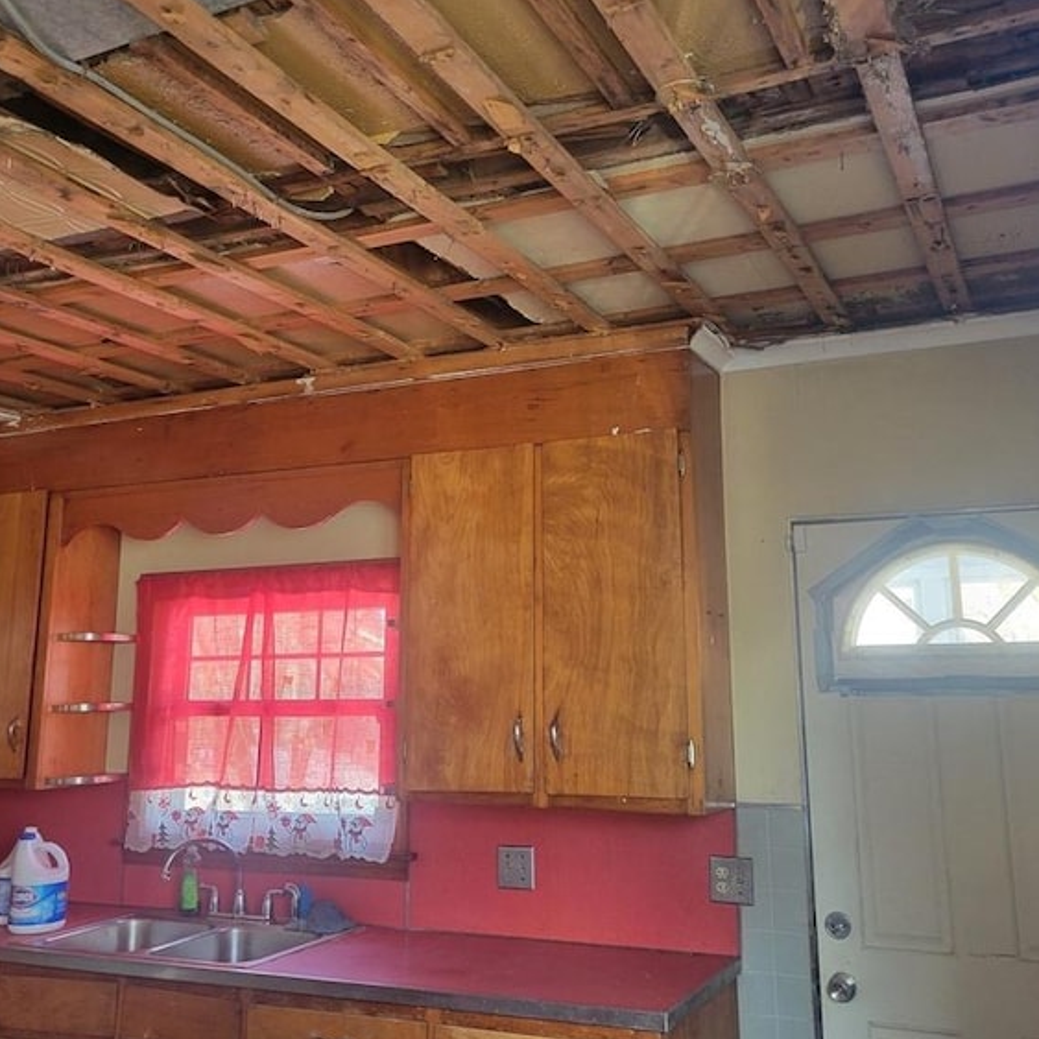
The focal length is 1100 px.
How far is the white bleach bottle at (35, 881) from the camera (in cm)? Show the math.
Edge pixels: (35, 827), (29, 935)
Actual size: about 32.6 cm
Size in the image = sqrt((35 - 29)^2 + (935 - 827)^2) = 108 px
Distance = focal length * actual size / size in the image = 1100 * 32.6 / 108 = 332.0 cm
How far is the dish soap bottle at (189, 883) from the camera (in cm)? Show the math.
Edge pixels: (189, 844), (189, 915)
Actual size: about 22.2 cm
Size in the image = 915 - 844 = 71 px
Distance = focal length * actual size / size in the image = 1100 * 22.2 / 71 = 343.9 cm
